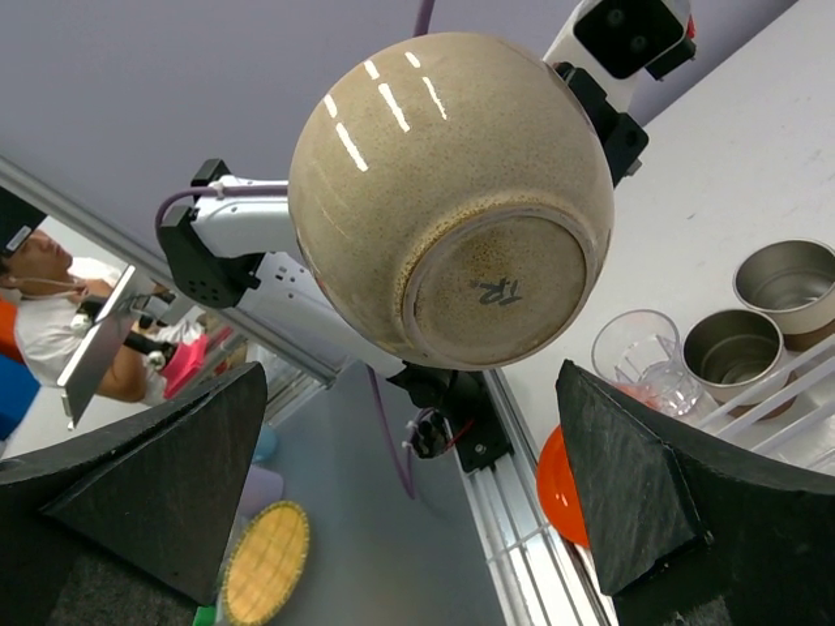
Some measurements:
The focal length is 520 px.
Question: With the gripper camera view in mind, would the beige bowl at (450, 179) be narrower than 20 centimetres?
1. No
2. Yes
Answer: 2

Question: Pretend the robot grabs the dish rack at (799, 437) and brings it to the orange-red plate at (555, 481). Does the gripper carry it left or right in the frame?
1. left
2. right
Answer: 1

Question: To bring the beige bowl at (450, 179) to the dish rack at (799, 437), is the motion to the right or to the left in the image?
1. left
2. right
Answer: 2

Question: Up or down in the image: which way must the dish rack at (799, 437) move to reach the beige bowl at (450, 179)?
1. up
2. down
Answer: 1

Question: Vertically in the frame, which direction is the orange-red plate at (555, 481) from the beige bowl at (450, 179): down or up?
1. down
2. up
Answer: 1

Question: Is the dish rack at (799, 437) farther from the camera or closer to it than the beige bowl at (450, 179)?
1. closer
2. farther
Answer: 2

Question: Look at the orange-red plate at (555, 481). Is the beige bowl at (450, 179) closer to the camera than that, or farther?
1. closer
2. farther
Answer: 1

